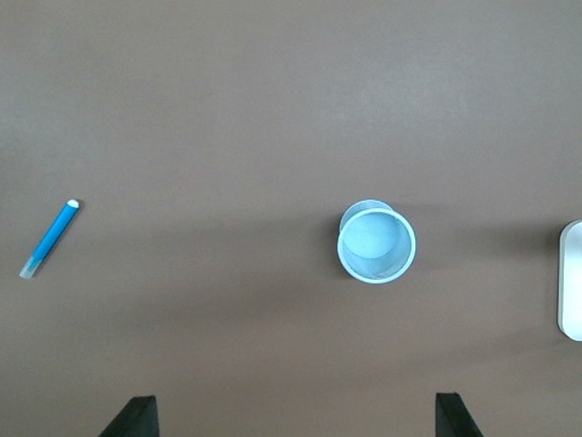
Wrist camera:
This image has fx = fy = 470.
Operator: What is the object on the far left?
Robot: It is a blue marker or pen with a pale, translucent end.
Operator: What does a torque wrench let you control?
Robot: How tightly a fastener is turned
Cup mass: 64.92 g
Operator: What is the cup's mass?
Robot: The cup's mass is 64.92 g.
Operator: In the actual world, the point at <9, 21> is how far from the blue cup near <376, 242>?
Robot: ~0.559 m.
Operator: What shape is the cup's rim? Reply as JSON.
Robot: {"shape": "round"}
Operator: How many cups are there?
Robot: There is one cup.
